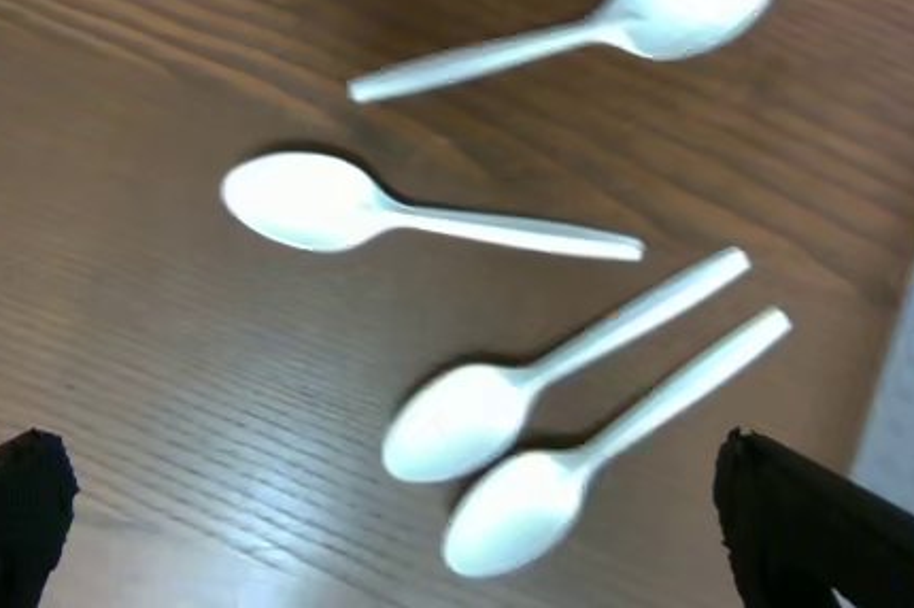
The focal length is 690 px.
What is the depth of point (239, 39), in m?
0.29
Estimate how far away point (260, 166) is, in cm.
27.5
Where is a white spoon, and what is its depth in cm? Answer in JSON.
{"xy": [515, 515], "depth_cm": 27.7}
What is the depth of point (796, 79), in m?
0.28
